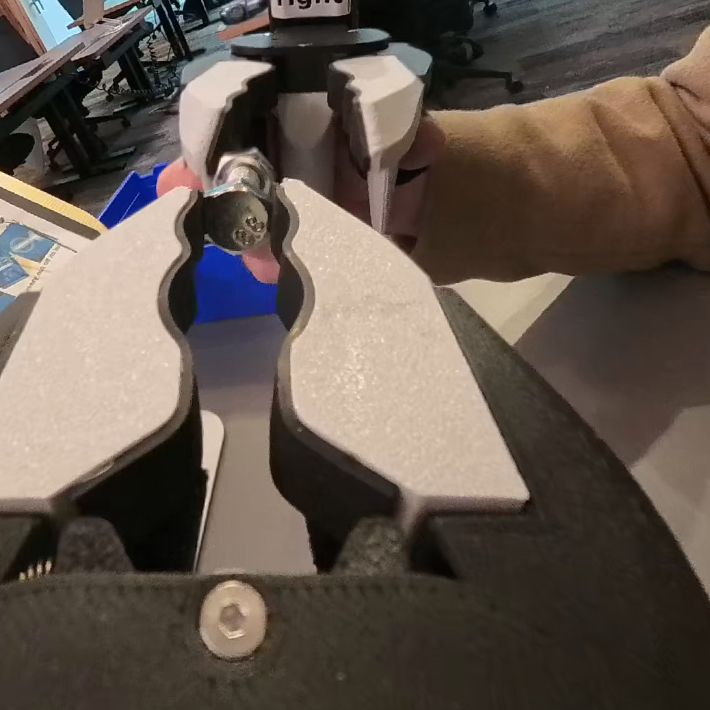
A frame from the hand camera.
Would you say the spot at pixel column 689, row 259 is behind the spot at pixel column 572, row 511, depth-wise, from the camera's view? yep
Would you say the spot at pixel column 481, row 62 is behind the spot at pixel column 689, row 287, depth-wise, from the camera's view? yep
Would you say the spot at pixel column 450, row 320 is behind the spot at pixel column 37, row 486, depth-wise, from the camera's view? yep
Can you tell how far the spot at pixel column 180, row 438 is from the camera? Use inches. Tell me briefly. 2.8 inches from the camera.
